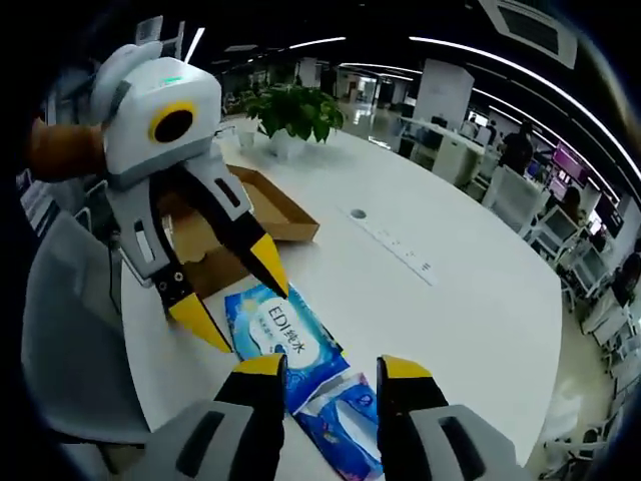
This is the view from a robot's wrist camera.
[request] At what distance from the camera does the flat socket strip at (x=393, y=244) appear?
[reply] The flat socket strip at (x=393, y=244) sits about 46.4cm away.
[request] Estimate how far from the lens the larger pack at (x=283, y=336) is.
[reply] The larger pack at (x=283, y=336) sits about 26.0cm away.
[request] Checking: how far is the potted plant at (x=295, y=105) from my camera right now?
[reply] Somewhere near 56.8cm.
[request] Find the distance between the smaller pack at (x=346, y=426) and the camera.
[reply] Estimated at 16.9cm.
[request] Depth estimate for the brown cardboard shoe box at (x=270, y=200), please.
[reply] 49.8cm from the camera.
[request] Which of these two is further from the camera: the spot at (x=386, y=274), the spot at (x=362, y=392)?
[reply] The spot at (x=386, y=274) lies farther out.
